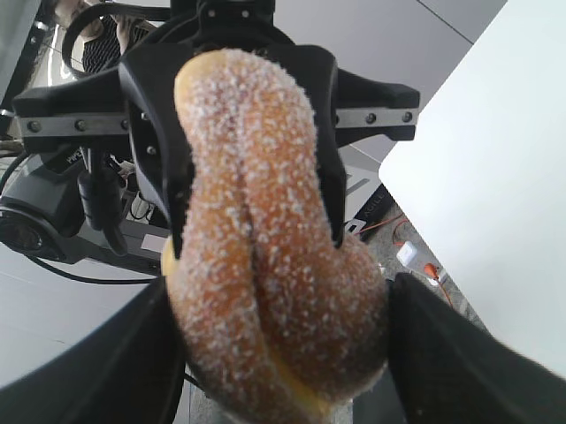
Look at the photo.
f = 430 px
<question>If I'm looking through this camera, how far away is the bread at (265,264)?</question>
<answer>8.2 cm</answer>
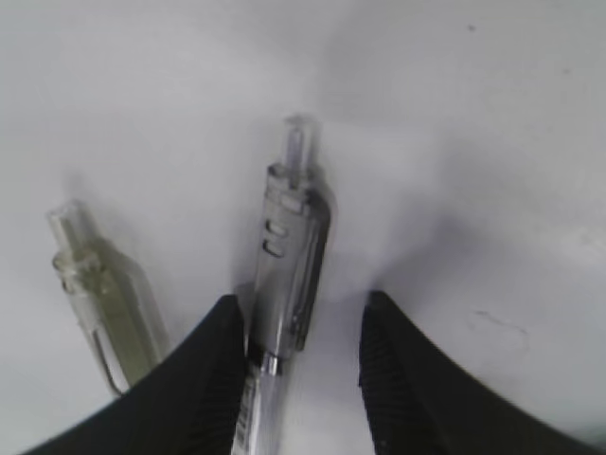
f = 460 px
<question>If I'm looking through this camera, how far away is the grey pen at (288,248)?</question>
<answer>10.3 cm</answer>
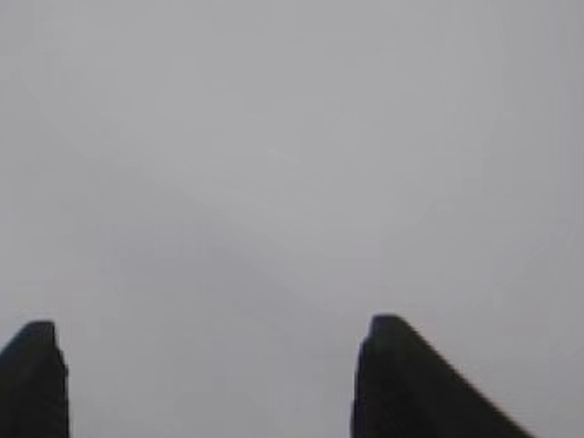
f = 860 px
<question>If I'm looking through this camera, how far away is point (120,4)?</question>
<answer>34.0 cm</answer>
